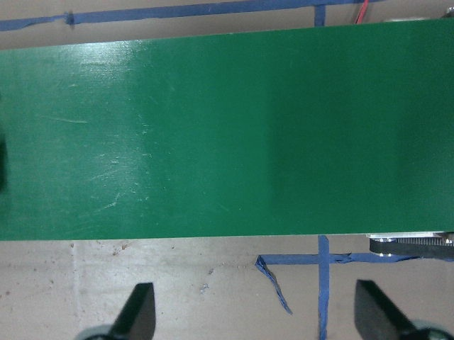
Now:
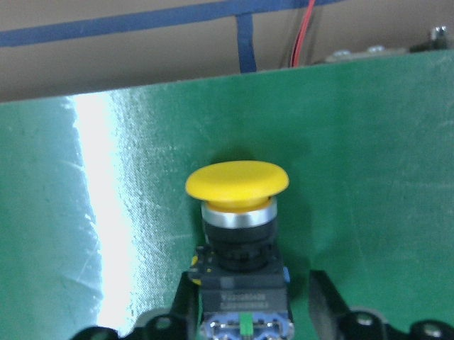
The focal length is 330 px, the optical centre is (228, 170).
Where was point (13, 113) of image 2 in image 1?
[190, 43]
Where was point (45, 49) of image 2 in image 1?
[182, 21]
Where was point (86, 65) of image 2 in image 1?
[209, 33]
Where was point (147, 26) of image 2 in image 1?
[254, 9]
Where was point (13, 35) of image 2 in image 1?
[161, 11]
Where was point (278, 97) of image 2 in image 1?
[354, 40]
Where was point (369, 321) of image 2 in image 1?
on the gripper
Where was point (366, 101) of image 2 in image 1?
[407, 45]
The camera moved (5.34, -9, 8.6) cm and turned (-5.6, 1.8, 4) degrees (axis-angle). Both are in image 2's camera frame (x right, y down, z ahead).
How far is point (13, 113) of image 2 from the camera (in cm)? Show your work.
Match in image 1: (190, 43)
Lens distortion: small
Corrected for the turn = (190, 43) rotated by (5.6, -1.8, -4) degrees = (167, 7)
Parallax in x = 167 - 13 = 154 px
Pixels from centre = 167 - 228 = -61 px
Depth = (focal length * move right - pixels from centre * move ahead) / parallax = (330 * 5.34 - (-61) * 8.6) / 154 = (1762.2 - (-524.6)) / 154 = 2286.8 / 154 = 14.8 cm
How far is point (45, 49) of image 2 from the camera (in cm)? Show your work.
Match in image 1: (182, 21)
Lens distortion: small
Corrected for the turn = (182, 21) rotated by (5.6, -1.8, -4) degrees = (157, -16)
Parallax in x = 157 - 45 = 112 px
Pixels from centre = 157 - 228 = -71 px
Depth = (focal length * move right - pixels from centre * move ahead) / parallax = (330 * 5.34 - (-71) * 8.6) / 112 = (1762.2 - (-610.6)) / 112 = 2372.8 / 112 = 21.2 cm
